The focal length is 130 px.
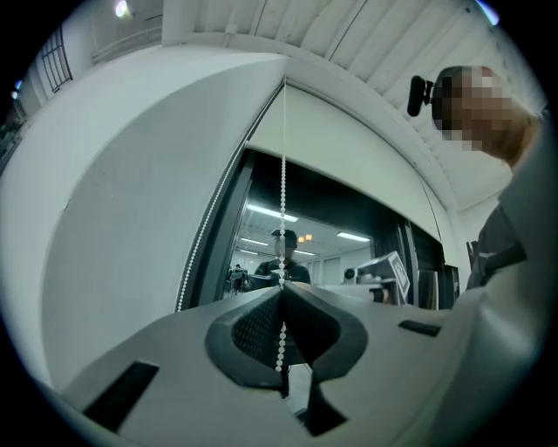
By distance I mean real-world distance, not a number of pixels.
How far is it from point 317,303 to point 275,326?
0.148 feet

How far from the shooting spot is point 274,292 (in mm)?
94

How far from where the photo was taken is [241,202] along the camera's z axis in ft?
1.122

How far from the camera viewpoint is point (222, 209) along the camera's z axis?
0.315 m

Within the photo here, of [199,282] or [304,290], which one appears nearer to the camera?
[304,290]

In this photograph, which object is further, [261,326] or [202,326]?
[261,326]

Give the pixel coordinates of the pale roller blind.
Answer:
(349, 144)

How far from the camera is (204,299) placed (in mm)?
229

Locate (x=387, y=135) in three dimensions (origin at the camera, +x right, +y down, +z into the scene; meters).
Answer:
(1.031, -0.821, 0.907)

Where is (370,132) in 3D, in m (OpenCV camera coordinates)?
(0.756, -0.747, 0.841)

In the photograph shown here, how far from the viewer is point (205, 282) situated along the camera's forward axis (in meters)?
0.243

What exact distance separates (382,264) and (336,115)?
97.0 centimetres

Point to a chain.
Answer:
[196,247]

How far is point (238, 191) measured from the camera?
0.349 metres

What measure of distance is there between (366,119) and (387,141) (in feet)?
1.106

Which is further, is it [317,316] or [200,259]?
[200,259]

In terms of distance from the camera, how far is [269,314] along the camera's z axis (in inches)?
3.21

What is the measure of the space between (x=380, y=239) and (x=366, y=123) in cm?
101.4

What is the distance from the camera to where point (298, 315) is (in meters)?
0.081
